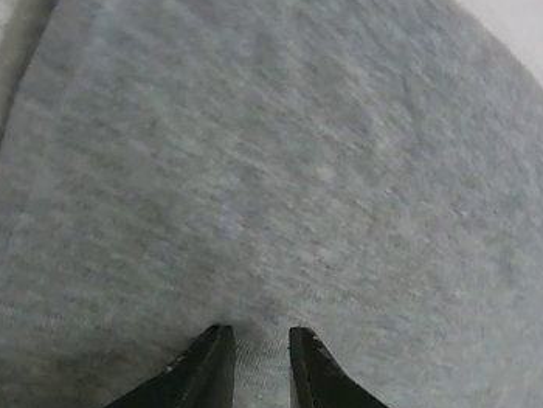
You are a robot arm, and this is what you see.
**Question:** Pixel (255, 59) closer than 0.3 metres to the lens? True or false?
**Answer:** true

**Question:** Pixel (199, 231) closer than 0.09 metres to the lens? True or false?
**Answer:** false

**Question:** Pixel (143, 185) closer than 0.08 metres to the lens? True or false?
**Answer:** false

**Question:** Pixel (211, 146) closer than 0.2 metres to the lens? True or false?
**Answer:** true

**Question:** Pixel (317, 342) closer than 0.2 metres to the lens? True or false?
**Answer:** true

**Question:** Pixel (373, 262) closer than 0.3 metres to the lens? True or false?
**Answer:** true

